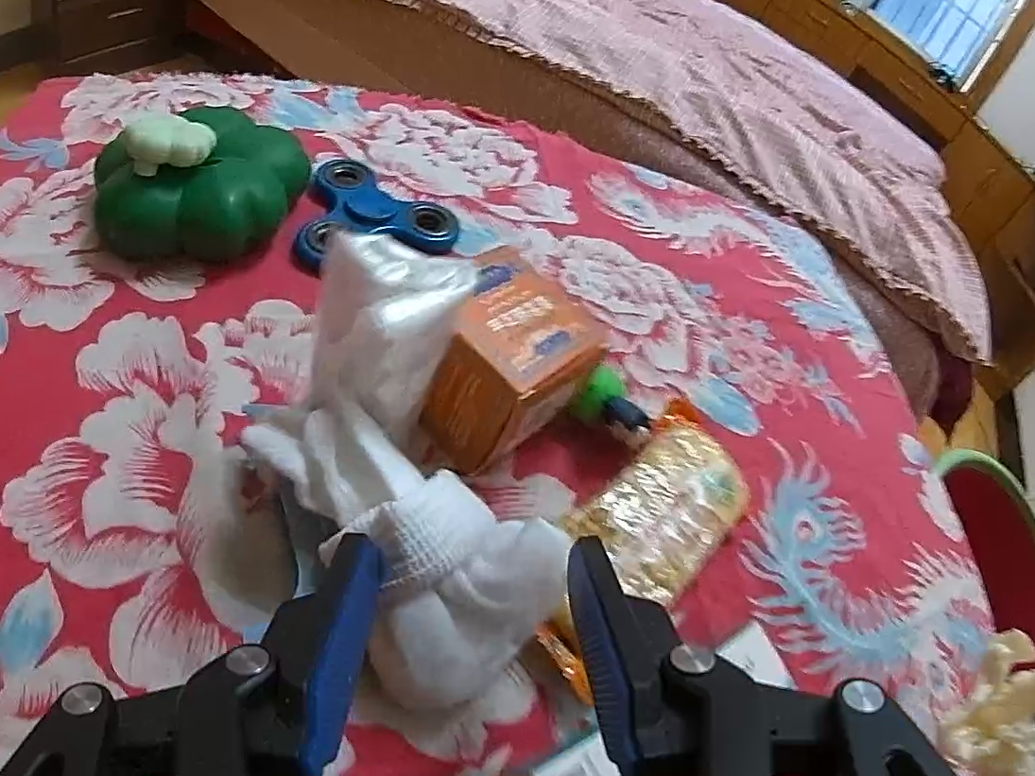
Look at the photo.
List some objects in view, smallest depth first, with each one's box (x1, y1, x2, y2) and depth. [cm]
- clear plastic bag: [309, 233, 476, 453], 12.5 cm
- orange cardboard box: [421, 247, 608, 473], 15.8 cm
- yellow snack package: [538, 404, 750, 701], 17.1 cm
- green pumpkin-shaped container: [94, 107, 310, 263], 18.7 cm
- blue fidget spinner: [293, 159, 460, 274], 23.2 cm

